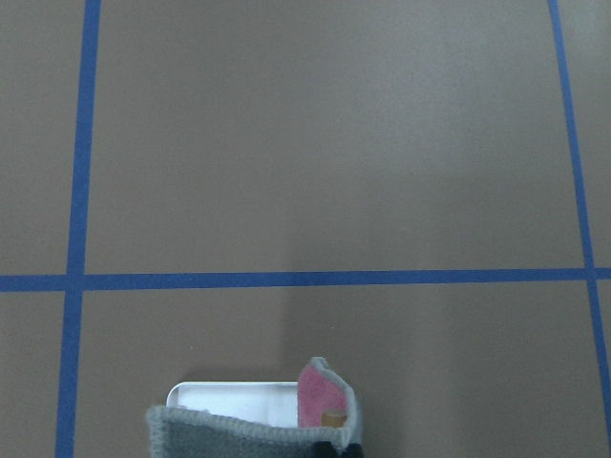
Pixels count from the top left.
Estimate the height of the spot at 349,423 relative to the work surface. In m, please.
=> It's 0.122 metres up.
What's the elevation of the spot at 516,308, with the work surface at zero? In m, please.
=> Its height is 0.000 metres.
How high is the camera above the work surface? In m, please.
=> It's 0.306 metres up.
